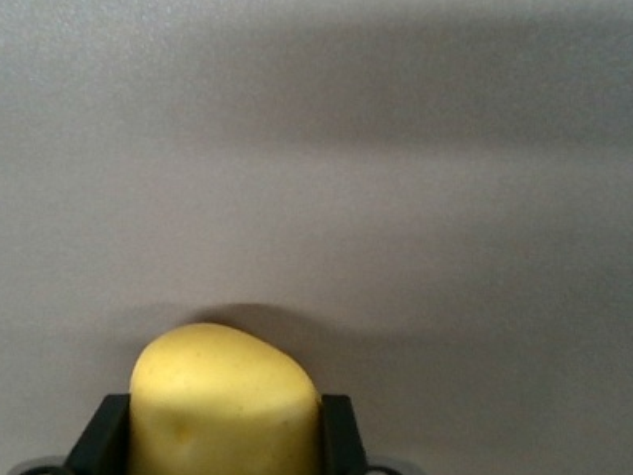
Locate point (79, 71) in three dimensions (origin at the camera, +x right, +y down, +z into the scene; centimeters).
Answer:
(-5.8, -4.1, 14.6)

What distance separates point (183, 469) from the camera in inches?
5.34

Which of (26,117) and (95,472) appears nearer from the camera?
(95,472)

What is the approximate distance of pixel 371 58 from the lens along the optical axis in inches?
5.62

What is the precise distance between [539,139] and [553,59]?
1.8 cm

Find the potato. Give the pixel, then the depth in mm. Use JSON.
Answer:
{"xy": [213, 447], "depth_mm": 136}

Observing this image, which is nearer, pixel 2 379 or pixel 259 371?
pixel 259 371

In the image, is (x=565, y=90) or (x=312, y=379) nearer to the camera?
(x=565, y=90)

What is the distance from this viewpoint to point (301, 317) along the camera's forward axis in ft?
0.536

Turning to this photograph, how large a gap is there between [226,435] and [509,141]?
0.306ft

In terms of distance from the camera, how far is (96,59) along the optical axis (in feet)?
0.477

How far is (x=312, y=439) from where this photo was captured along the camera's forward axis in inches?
5.77

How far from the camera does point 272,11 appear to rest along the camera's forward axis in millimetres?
140

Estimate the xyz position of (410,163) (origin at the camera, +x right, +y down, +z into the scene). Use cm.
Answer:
(2.2, -1.8, 15.0)

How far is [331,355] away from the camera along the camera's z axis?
16.6 cm

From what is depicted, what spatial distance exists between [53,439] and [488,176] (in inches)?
5.65

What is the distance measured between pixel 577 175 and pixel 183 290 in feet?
0.333

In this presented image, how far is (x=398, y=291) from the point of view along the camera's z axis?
0.526 feet
